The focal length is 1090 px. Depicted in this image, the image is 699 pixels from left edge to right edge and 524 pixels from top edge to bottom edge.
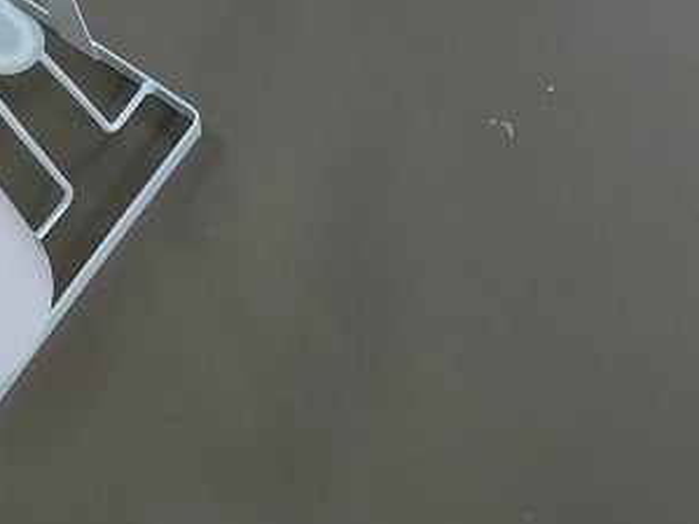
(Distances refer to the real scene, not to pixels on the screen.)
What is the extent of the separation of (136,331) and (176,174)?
6.6cm

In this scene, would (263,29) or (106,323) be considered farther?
(263,29)

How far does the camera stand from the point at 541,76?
1.517 feet

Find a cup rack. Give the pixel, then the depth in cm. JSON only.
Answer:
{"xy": [54, 176], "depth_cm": 40.3}

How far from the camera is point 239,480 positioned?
16.36 inches

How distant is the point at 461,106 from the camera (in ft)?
1.499

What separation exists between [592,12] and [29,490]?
30.4cm

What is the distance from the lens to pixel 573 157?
455mm

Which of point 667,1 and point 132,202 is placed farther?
point 667,1

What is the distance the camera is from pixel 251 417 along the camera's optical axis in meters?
0.421

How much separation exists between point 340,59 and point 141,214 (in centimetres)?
10.6

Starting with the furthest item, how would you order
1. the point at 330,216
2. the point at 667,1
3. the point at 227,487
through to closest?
the point at 667,1 > the point at 330,216 > the point at 227,487

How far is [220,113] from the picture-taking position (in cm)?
44.9

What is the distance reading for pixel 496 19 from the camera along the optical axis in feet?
1.532

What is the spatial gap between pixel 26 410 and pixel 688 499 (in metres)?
0.257

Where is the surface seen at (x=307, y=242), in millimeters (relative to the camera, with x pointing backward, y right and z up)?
(-439, -17, 8)

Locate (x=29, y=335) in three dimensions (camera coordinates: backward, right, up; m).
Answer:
(-0.332, -0.099, -0.023)

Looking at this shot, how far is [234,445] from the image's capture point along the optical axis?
41.9 cm
